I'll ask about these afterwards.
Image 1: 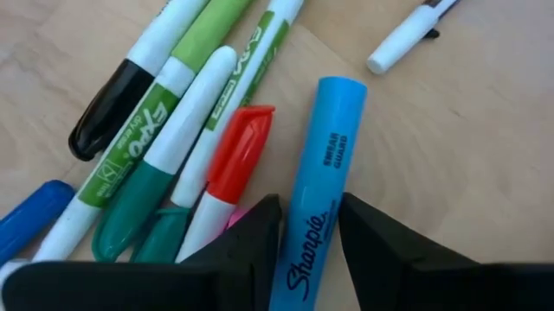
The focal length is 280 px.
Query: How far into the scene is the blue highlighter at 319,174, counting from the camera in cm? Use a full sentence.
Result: The estimated depth of the blue highlighter at 319,174 from the camera is 9.3 centimetres.
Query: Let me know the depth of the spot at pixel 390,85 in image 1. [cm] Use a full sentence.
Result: Along the camera's viewing axis, the spot at pixel 390,85 in image 1 is 10.8 centimetres out.
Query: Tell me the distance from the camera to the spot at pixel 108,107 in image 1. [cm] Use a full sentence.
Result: The estimated depth of the spot at pixel 108,107 in image 1 from the camera is 9.5 centimetres.
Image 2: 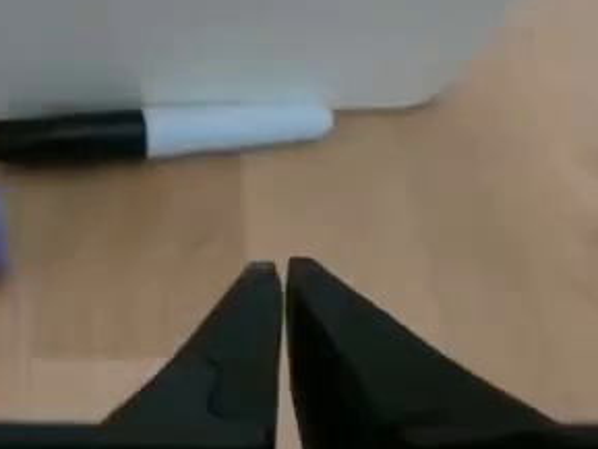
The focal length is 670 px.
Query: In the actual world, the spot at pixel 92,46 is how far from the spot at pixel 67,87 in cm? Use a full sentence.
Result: A string stretched from the spot at pixel 92,46 to the spot at pixel 67,87 would measure 1.6 centimetres.
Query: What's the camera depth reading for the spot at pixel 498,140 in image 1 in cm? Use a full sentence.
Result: The distance from the camera to the spot at pixel 498,140 in image 1 is 11.0 centimetres.
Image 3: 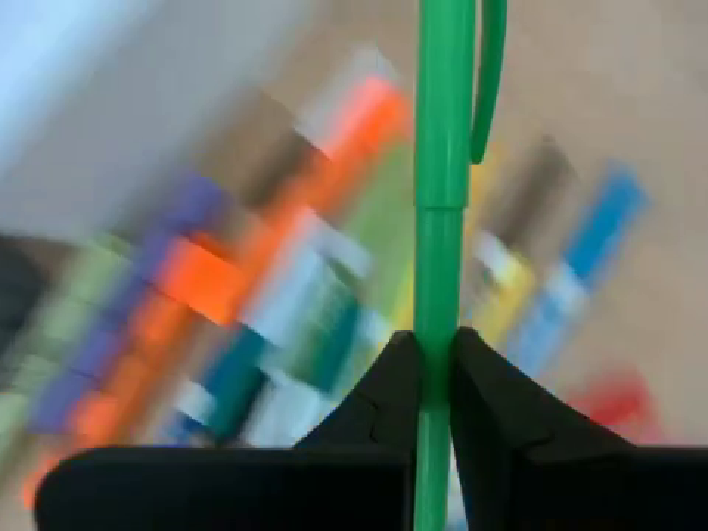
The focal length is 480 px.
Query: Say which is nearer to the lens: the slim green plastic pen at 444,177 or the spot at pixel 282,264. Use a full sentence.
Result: For the slim green plastic pen at 444,177 versus the spot at pixel 282,264, closer to the camera is the slim green plastic pen at 444,177.
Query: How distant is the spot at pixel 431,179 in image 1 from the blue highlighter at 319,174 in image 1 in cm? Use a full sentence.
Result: The distance from the blue highlighter at 319,174 in image 1 to the spot at pixel 431,179 in image 1 is 4.8 centimetres.
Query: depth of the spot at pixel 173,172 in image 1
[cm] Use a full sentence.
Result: The depth at the spot at pixel 173,172 in image 1 is 9.9 centimetres.
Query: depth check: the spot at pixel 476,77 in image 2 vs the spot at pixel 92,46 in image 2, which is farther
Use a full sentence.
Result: Measured from the camera, the farther of the spot at pixel 476,77 in image 2 and the spot at pixel 92,46 in image 2 is the spot at pixel 476,77 in image 2.
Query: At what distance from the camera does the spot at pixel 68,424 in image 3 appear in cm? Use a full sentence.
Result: The range from the camera to the spot at pixel 68,424 in image 3 is 20.7 centimetres.
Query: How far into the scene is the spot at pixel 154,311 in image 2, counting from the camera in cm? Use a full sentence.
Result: The estimated depth of the spot at pixel 154,311 in image 2 from the camera is 15.0 centimetres.
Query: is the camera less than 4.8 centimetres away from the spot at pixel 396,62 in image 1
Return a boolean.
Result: false
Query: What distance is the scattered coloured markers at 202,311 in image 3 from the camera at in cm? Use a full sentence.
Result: Seen from the camera, the scattered coloured markers at 202,311 in image 3 lies at a depth of 21.1 centimetres.
